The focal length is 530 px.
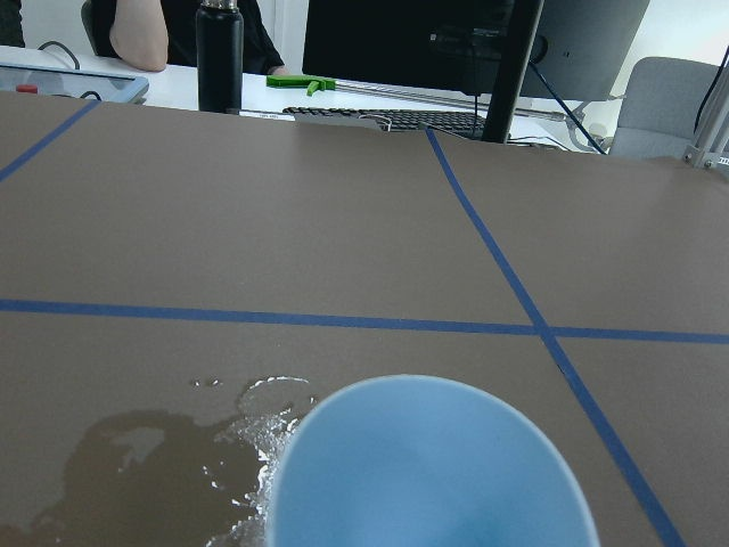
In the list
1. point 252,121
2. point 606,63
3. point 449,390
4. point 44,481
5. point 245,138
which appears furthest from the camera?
point 606,63

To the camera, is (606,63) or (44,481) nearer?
(44,481)

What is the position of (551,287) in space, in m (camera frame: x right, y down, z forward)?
(0.139, 0.012, 0.392)

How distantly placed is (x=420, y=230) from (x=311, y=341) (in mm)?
178

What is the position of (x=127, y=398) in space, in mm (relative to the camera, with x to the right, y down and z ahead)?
(-112, 60, 248)

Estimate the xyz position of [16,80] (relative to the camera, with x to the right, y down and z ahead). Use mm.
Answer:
(-579, -318, 869)

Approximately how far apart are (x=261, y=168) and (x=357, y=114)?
558 millimetres

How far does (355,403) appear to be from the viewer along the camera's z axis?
0.592 feet

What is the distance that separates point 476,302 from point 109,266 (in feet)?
0.797

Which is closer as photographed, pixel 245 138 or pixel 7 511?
pixel 7 511

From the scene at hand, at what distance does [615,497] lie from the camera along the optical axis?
0.239 m

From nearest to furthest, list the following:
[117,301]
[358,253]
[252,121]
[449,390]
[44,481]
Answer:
[449,390]
[44,481]
[117,301]
[358,253]
[252,121]

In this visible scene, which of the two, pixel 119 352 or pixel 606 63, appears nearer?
pixel 119 352

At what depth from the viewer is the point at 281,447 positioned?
237 millimetres

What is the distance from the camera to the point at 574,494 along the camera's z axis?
0.164m

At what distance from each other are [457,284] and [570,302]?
0.082 meters

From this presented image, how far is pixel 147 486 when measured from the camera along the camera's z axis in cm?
21.1

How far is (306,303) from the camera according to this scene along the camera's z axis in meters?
0.332

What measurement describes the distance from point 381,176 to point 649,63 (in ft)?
5.246

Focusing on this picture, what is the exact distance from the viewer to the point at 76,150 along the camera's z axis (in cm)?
48.4

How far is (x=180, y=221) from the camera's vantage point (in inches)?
15.73

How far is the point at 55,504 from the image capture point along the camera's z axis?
19.9 cm

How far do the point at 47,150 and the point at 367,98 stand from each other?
817mm
